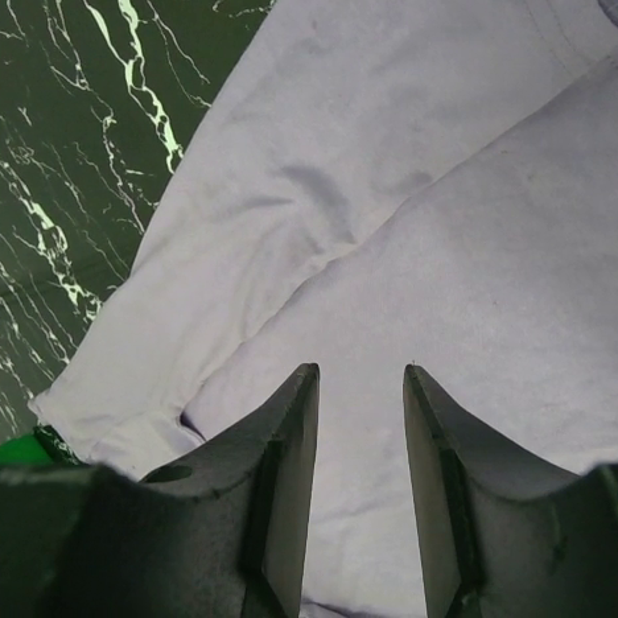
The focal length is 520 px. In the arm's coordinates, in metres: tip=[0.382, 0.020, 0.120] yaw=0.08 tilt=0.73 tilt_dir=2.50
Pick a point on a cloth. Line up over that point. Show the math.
Cloth: pixel (367, 89)
Where the gripper would land: (494, 268)
Offset right in the image ≈ -0.064 m
Offset up in the image ≈ 0.073 m
Image right, in the arm's axes = (cos(yaw), sin(yaw)) = (cos(0.08), sin(0.08)) = (0.997, 0.080)
Image up, in the arm's axes = (-sin(yaw), cos(yaw)) = (-0.080, 0.997)
Move = offset right × image right + offset up × image up = -0.064 × (0.997, 0.080) + 0.073 × (-0.080, 0.997) = (-0.070, 0.068) m
New position = tip + move = (0.382, 0.020) + (-0.070, 0.068) = (0.312, 0.088) m
Length of the move = √((-0.070)² + 0.068²) = 0.098 m
Already lined up (within 0.02 m)? 0.098 ≥ 0.02, so no
